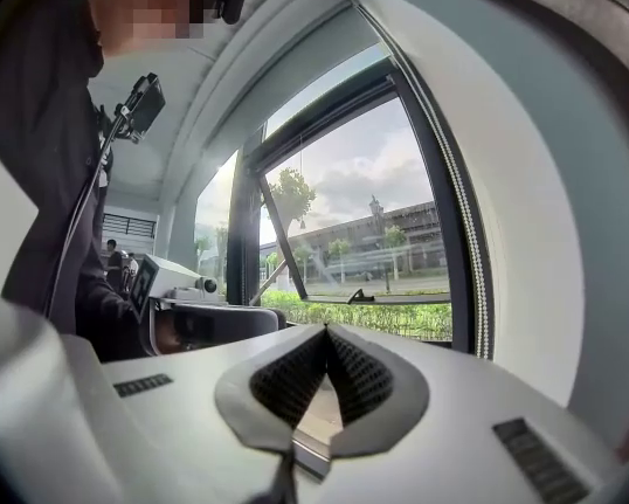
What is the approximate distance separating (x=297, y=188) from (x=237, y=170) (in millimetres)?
387

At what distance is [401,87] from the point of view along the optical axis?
0.331 m

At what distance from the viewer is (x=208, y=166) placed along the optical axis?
4.284 feet

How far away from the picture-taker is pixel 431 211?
0.518m

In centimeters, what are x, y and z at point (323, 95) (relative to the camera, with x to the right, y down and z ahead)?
(2.3, -56.4, 50.3)

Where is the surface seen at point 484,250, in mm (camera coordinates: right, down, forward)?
(274, 3, 215)

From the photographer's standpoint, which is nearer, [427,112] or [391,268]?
[427,112]

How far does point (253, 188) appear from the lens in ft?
2.891

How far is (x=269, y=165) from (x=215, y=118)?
3.323 feet

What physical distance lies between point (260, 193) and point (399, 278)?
0.808m

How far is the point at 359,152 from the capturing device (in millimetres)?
584

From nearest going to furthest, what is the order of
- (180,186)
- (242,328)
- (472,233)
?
(242,328), (472,233), (180,186)

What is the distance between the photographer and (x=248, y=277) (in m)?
0.825

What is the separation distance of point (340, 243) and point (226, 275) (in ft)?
1.897

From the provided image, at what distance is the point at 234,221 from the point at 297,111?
58.9 cm

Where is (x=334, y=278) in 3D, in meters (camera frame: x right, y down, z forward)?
(0.096, 0.129, 0.833)

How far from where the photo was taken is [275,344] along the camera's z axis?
0.082 m

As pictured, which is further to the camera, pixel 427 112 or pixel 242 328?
pixel 427 112

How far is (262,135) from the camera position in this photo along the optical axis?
2.508ft

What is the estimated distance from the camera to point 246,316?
12.8 centimetres

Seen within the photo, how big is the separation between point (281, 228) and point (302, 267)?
234mm

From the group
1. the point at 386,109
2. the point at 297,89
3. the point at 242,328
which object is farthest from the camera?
the point at 297,89

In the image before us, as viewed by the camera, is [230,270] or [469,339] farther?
[230,270]
